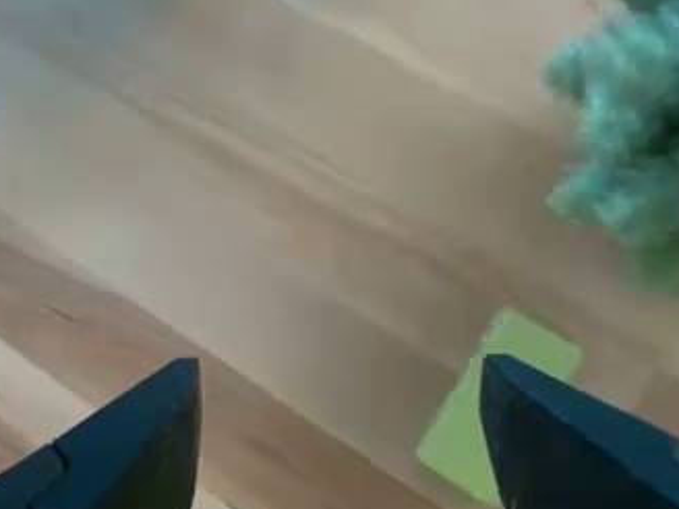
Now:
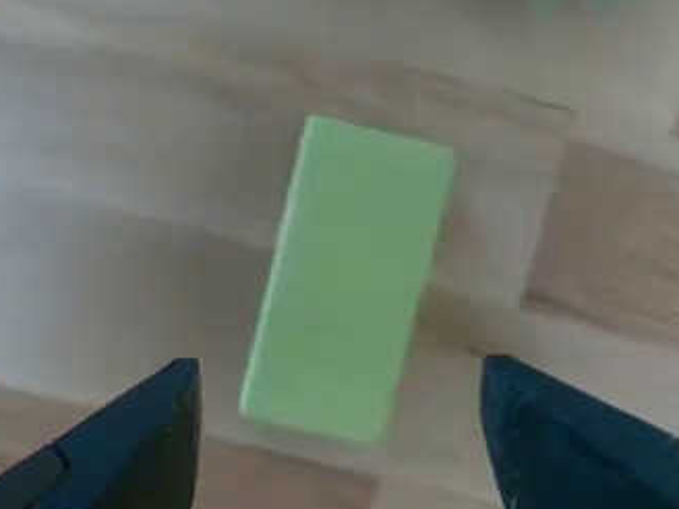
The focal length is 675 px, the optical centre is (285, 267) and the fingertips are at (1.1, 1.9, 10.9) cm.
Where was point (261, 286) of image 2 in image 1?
[447, 391]
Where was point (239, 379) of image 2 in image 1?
[415, 440]
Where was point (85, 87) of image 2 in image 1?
[389, 257]
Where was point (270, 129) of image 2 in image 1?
[482, 307]
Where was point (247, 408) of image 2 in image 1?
[420, 455]
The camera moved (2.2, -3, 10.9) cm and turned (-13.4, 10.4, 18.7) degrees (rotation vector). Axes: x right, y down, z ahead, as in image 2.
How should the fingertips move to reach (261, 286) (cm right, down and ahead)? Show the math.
Match in image 1: (447, 391)
Lens distortion: small
Corrected for the turn = (447, 391) rotated by (13.4, -10.4, -18.7) degrees = (327, 196)
Disparity in y = 196 - 286 = -90 px
Pixels from centre = 196 - 267 = -71 px
Depth = (focal length * move down - pixels from centre * move ahead) / disparity = (675 * (-3) - (-71) * 10.9) / (-90) = (-2025 - (-773.9)) / (-90) = -1251.1 / (-90) = 13.9 cm
Right of the camera = (x - centre x) * depth / focal length = (261 - 285) * 13.9 / 675 = -0.5 cm
Down from the camera = (y - centre y) * depth / focal length = (286 - 267) * 13.9 / 675 = 0.4 cm
Offset = (right, down, depth) - fingertips = (-0.5, 0.4, 13.9) - (1.1, 1.9, 10.9) = (-1.6, -1.5, 3.0) cm
If I closed now, would that point be between the fingertips? no
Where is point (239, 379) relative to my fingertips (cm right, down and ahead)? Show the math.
Match in image 1: (415, 440)
Lens distortion: small
Corrected for the turn = (415, 440) rotated by (13.4, -10.4, -18.7) degrees = (312, 250)
Disparity in y = 250 - 379 = -129 px
Pixels from centre = 250 - 267 = -17 px
Depth = (focal length * move down - pixels from centre * move ahead) / disparity = (675 * (-3) - (-17) * 10.9) / (-129) = (-2025 - (-185.3)) / (-129) = -1839.7 / (-129) = 14.3 cm
Right of the camera = (x - centre x) * depth / focal length = (239 - 285) * 14.3 / 675 = -1.0 cm
Down from the camera = (y - centre y) * depth / focal length = (379 - 267) * 14.3 / 675 = 2.4 cm
Offset = (right, down, depth) - fingertips = (-1.0, 2.4, 14.3) - (1.1, 1.9, 10.9) = (-2.1, 0.5, 3.4) cm
If I closed now, would that point be between the fingertips? no
